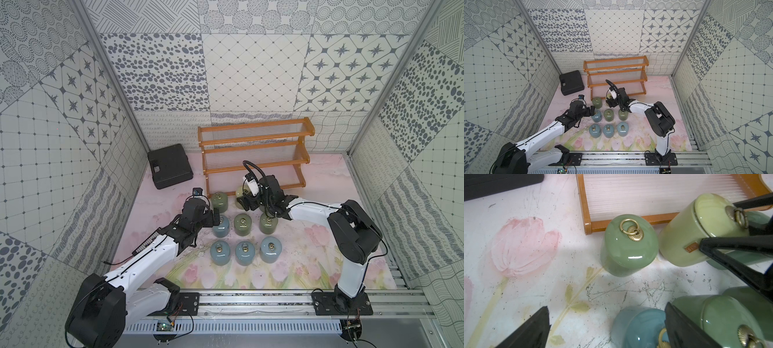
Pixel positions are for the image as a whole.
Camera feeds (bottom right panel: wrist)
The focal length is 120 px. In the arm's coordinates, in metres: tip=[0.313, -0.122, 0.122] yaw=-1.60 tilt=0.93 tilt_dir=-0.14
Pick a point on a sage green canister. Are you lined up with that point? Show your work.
Sage green canister: at (630, 244)
Spot straight below the gripper: (598, 310)
Offset right in the picture ≈ 0.030 m
Offset up in the picture ≈ 0.068 m
Picture right, in the arm's axes = (cos(yaw), sin(yaw)) = (cos(-1.60), sin(-1.60)) = (-0.029, -1.000)
Picture up, in the arm's axes = (-sin(yaw), cos(yaw)) = (1.000, -0.029)
Move = offset right × picture right + offset up × picture up = 0.030 × (-0.029, -1.000) + 0.068 × (1.000, -0.029) = (0.067, -0.032) m
New position = tip + move = (0.313, -0.122) + (0.067, -0.032) = (0.380, -0.154) m
Length of the move = √(0.067² + (-0.032)²) = 0.074 m
Lined up (within 0.02 m)? 0.074 ≥ 0.02, so no
